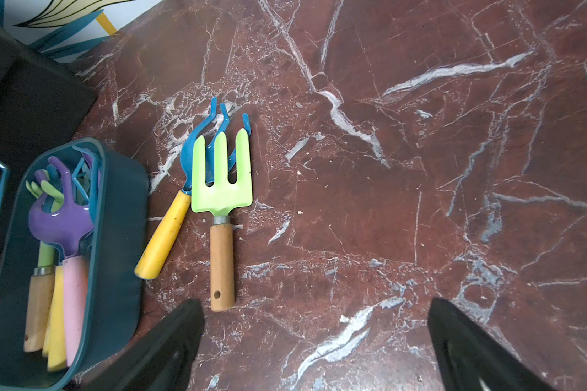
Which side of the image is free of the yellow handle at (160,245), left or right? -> right
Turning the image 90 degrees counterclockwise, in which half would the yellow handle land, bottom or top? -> bottom
